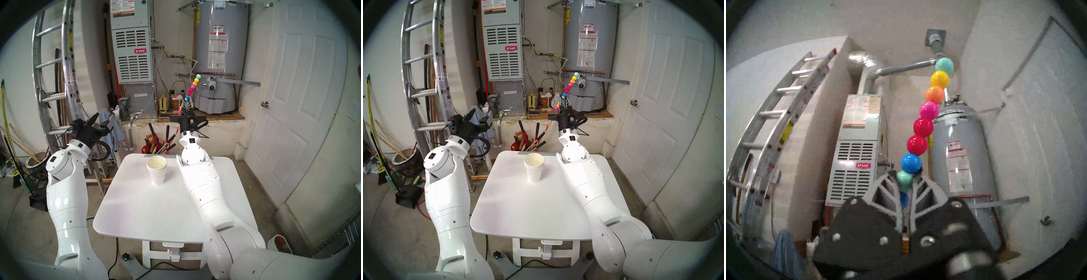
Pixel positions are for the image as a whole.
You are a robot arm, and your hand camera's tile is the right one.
the spot at pixel (848, 181) observed depth: 97.5 cm
the spot at pixel (991, 56) z-depth: 137.1 cm
Distance (the spot at pixel (792, 227), the spot at pixel (991, 56)): 249.6 cm
